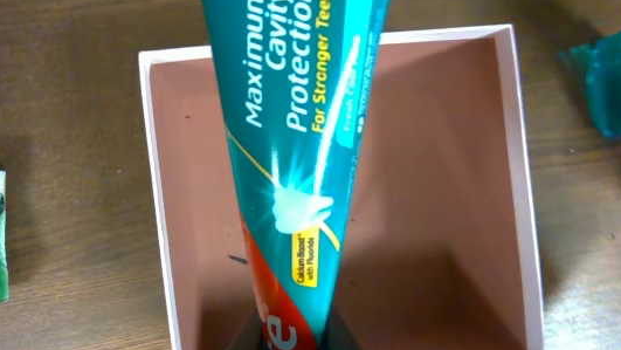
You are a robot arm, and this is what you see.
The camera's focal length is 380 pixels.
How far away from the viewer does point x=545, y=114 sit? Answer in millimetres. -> Relative to the camera, point x=545, y=114 sits at a depth of 309 millimetres.
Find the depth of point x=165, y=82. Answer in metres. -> Seen from the camera, point x=165, y=82 lies at a depth of 0.213 metres.
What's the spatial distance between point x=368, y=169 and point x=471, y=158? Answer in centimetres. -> From point x=368, y=169 to point x=471, y=158 it is 7.1 centimetres.
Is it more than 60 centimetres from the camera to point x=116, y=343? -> Nope.
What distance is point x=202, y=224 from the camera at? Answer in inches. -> Point x=202, y=224 lies at roughly 10.6 inches from the camera.
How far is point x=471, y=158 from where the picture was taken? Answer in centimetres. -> The depth of point x=471, y=158 is 25.1 centimetres.
